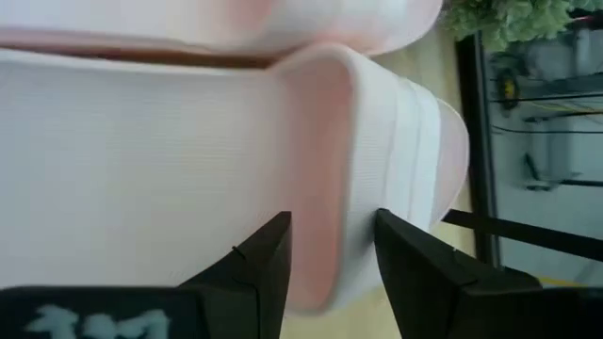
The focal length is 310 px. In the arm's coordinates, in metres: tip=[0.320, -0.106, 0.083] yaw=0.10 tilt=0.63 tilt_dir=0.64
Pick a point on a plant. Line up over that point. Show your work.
Plant: at (512, 20)
Spot straight below the gripper: (237, 193)
Gap right in the picture ≈ 0.144 m
Gap up in the picture ≈ 0.107 m
Picture right, in the arm's axes = (cos(yaw), sin(yaw)) = (cos(0.10), sin(0.10)) = (0.995, 0.100)
Picture up, in the arm's axes = (-sin(yaw), cos(yaw)) = (-0.100, 0.995)
Move = gap right × picture right + gap up × picture up = 0.144 × (0.995, 0.100) + 0.107 × (-0.100, 0.995) = (0.133, 0.121) m
Goal = tip + move = (0.320, -0.106) + (0.133, 0.121) = (0.453, 0.015) m
Distance to move = √(0.133² + 0.121²) = 0.180 m
Lined up to begin with (within 0.02 m)? 0.180 ≥ 0.02, so no
